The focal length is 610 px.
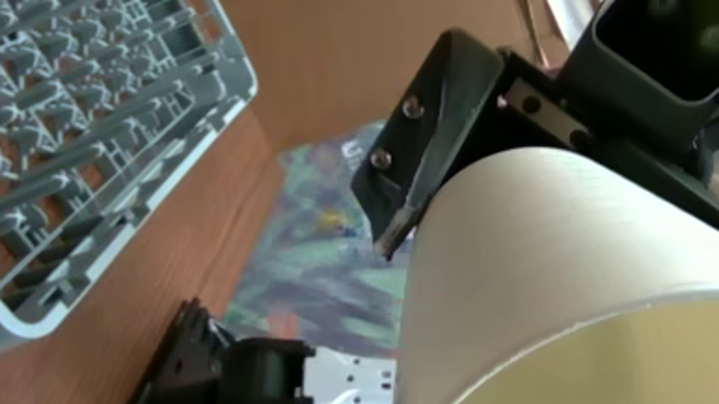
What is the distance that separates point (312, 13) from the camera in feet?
2.883

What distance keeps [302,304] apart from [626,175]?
999 millimetres

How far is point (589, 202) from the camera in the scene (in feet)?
0.347

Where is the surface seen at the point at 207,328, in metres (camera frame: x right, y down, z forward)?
(-0.162, 0.136, 0.652)

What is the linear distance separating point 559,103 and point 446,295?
0.131m

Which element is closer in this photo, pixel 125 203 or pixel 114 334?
pixel 125 203

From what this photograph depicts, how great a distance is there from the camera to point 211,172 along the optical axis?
79.7cm

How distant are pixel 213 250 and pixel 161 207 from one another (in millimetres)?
92

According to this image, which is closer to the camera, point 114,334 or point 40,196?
point 40,196

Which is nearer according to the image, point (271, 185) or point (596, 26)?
point (596, 26)

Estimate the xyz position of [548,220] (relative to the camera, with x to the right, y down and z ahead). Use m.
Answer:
(0.032, 0.003, 0.101)

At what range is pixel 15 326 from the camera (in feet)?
1.140

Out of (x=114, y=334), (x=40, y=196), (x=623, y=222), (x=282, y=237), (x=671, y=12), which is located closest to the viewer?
(x=623, y=222)

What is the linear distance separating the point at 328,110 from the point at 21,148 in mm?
513

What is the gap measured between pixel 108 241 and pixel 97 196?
114 millimetres

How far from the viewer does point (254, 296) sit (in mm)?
1159

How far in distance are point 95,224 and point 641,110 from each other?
0.435m

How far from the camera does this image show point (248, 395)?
0.458 m

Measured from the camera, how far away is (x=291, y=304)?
1155 mm

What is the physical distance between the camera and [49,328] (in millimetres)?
369

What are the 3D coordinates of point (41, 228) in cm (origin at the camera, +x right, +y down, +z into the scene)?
(-25.5, 2.2, 50.1)

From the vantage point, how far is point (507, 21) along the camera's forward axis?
845 millimetres

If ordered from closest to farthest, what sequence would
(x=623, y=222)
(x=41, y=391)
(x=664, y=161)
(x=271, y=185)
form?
1. (x=623, y=222)
2. (x=664, y=161)
3. (x=41, y=391)
4. (x=271, y=185)
